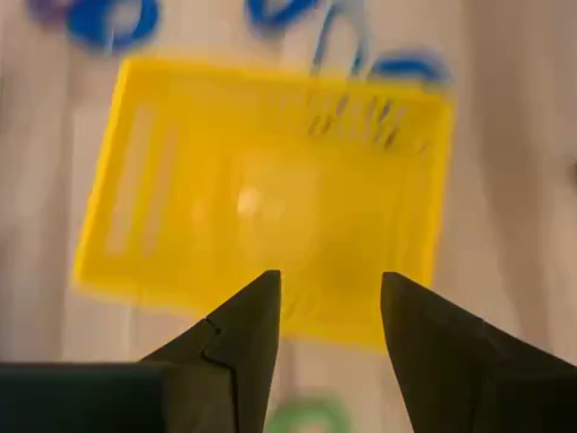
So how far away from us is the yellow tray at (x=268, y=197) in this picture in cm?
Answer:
21.6 centimeters
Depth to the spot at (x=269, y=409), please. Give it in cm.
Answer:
21.3 centimeters
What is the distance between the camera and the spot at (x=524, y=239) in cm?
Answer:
20.5 centimeters
